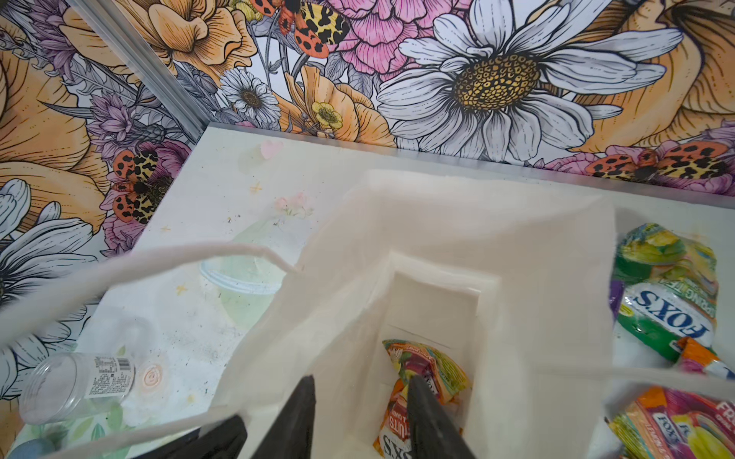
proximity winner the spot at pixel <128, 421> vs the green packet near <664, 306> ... The green packet near <664, 306>
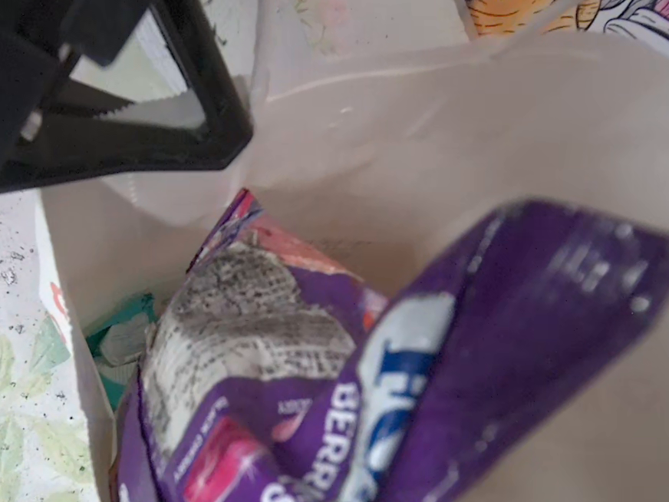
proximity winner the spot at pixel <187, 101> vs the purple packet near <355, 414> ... The purple packet near <355, 414>
